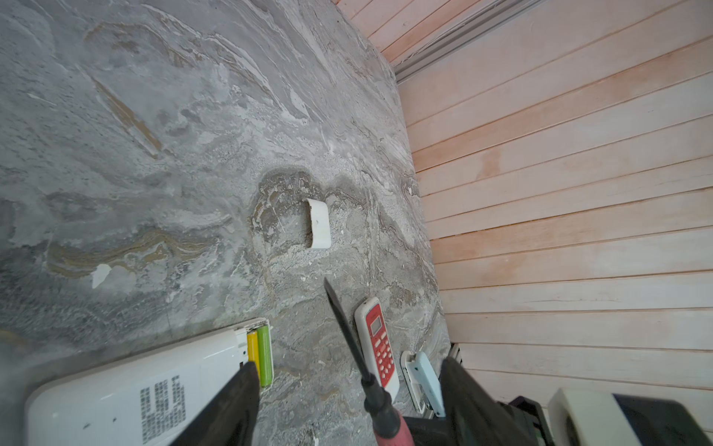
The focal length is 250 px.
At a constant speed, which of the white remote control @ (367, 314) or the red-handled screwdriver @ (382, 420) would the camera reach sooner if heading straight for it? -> the red-handled screwdriver
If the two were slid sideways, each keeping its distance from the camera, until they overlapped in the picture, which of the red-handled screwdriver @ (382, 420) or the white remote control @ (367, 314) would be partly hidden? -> the white remote control
